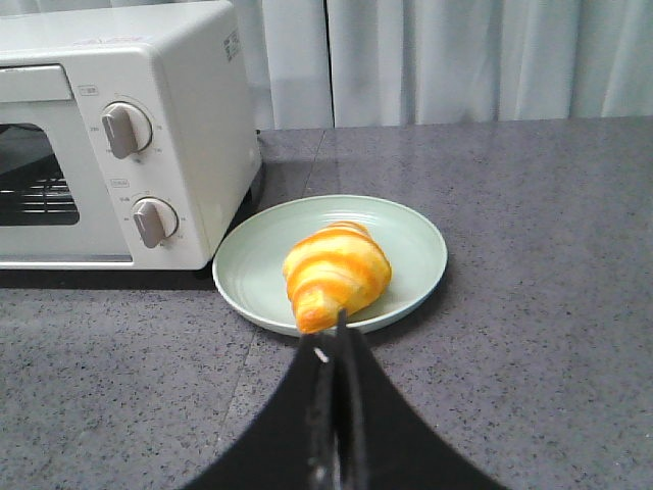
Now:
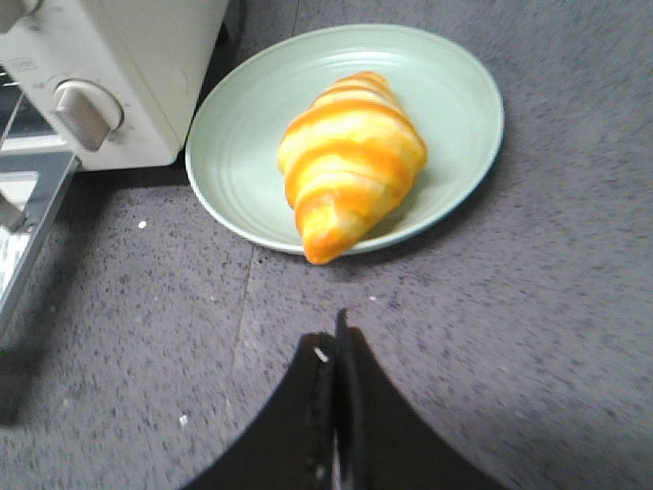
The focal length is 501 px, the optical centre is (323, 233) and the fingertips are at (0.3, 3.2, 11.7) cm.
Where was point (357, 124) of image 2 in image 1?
[343, 243]
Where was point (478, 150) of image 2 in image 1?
[428, 280]
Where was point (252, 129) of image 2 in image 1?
[263, 255]
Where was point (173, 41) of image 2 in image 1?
[220, 186]
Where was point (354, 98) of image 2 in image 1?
[342, 229]
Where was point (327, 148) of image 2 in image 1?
[320, 257]
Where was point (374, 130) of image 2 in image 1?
[354, 248]
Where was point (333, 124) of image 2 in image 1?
[326, 242]
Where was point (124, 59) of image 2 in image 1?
[191, 189]
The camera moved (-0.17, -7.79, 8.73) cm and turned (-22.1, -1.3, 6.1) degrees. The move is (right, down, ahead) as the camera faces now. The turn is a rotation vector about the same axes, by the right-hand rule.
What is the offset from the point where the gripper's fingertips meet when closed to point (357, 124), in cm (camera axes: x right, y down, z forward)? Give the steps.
Same point in image 1: (343, 243)
Lens distortion: small
Corrected for the turn = (343, 243) rotated by (22.1, 1.3, -6.1) degrees = (346, 38)
Parallax in y = 38 - 124 = -86 px
Pixels from centre = 38 - 233 = -195 px
Depth = (focal length × move down - pixels from centre × move ahead) / parallax = (501 × (-7.79) - (-195) × 8.73) / (-86) = (-3902.79 - (-1702.35)) / (-86) = -2200.44 / (-86) = 25.6 cm
Right of the camera = (x - centre x) × depth / focal length = (357 - 323) × 25.6 / 501 = 1.7 cm
Down from the camera = (y - centre y) × depth / focal length = (124 - 233) × 25.6 / 501 = -5.6 cm
From the fingertips = (right, down, depth) - fingertips = (1.7, -5.6, 25.6) - (0.3, 3.2, 11.7) = (1.4, -8.8, 13.9) cm
Is that point where the fingertips would close? no
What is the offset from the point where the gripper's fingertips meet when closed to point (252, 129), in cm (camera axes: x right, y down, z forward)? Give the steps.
Same point in image 1: (263, 255)
Lens distortion: small
Corrected for the turn = (263, 255) rotated by (22.1, 1.3, -6.1) degrees = (264, 62)
Parallax in y = 62 - 129 = -67 px
Pixels from centre = 62 - 233 = -171 px
Depth = (focal length × move down - pixels from centre × move ahead) / parallax = (501 × (-7.79) - (-171) × 8.73) / (-67) = (-3902.79 - (-1492.83)) / (-67) = -2409.96 / (-67) = 36.0 cm
Right of the camera = (x - centre x) × depth / focal length = (252 - 323) × 36.0 / 501 = -5.1 cm
Down from the camera = (y - centre y) × depth / focal length = (129 - 233) × 36.0 / 501 = -7.5 cm
From the fingertips = (right, down, depth) - fingertips = (-5.1, -7.5, 36.0) - (0.3, 3.2, 11.7) = (-5.4, -10.7, 24.3) cm
Is that point where the fingertips would close? no
